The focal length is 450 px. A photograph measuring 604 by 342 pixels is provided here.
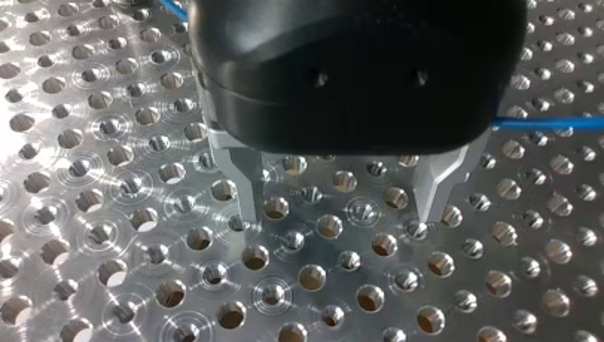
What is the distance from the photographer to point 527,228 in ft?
0.542

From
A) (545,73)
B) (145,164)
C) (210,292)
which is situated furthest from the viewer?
(545,73)

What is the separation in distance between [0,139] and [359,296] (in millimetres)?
141

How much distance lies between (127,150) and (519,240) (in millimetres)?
147

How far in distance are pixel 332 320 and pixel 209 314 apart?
1.54 inches

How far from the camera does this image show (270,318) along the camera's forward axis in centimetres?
14.0

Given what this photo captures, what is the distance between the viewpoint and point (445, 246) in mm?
159

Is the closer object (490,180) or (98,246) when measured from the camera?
(98,246)

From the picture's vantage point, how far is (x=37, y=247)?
0.481 ft

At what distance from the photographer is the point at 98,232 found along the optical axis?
151 millimetres

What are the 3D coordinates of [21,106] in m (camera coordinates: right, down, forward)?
(-0.107, -0.025, 0.176)

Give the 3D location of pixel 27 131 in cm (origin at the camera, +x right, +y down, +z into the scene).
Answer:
(-10.2, -1.5, 17.0)

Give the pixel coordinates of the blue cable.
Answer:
(560, 124)

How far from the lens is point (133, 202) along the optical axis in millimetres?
158

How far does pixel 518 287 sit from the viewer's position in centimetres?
15.3

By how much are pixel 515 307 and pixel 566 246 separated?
34mm

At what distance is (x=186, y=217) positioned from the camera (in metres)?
0.156

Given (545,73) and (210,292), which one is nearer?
(210,292)
